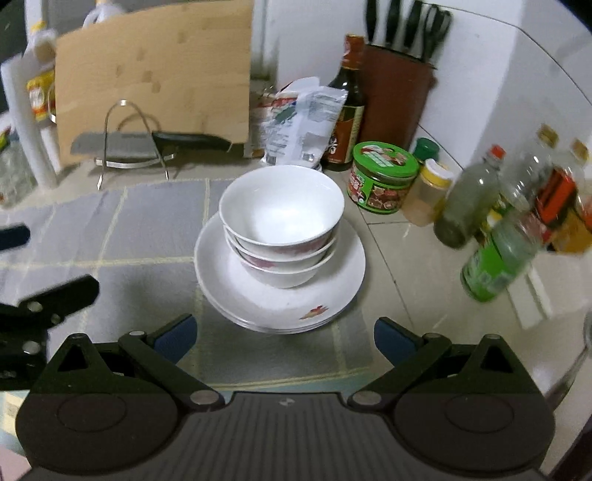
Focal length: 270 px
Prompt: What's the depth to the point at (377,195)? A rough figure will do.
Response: 38 centimeters

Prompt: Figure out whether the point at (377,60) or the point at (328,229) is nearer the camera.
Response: The point at (328,229)

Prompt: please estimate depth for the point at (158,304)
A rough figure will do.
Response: 28 centimeters

